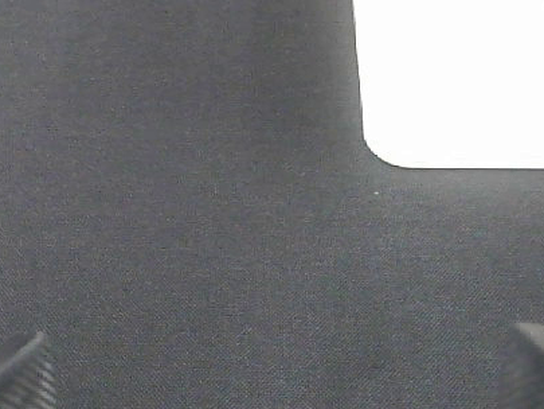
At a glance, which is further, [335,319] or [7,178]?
[7,178]

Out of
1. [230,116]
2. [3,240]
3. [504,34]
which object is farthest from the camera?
[230,116]

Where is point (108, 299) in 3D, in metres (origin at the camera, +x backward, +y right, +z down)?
(-0.414, -0.101, 0.058)

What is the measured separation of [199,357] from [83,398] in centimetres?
6.7

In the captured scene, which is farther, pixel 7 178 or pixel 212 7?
pixel 212 7

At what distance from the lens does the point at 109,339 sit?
0.397 meters

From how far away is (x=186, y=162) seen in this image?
483mm

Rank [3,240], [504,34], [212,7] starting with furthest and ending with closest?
[212,7] → [3,240] → [504,34]

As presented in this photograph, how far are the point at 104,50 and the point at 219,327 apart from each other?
279mm

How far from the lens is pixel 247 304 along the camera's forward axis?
0.410 metres

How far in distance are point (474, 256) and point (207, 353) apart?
7.07 inches

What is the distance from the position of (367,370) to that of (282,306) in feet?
0.208

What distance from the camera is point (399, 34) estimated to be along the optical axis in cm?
38.9

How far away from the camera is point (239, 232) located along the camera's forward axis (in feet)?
1.457

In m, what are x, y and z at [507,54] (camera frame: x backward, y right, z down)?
(-0.386, 0.135, -0.086)

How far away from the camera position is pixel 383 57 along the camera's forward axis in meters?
0.414

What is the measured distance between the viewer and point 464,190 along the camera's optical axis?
465 mm

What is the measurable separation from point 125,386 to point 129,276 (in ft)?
0.239

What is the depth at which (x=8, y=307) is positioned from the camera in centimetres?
41.1

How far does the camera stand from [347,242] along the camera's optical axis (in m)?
0.438

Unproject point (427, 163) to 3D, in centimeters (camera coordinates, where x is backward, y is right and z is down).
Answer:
(-47.2, 11.0, -2.9)

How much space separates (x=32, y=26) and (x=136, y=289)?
290mm

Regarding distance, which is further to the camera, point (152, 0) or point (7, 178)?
point (152, 0)
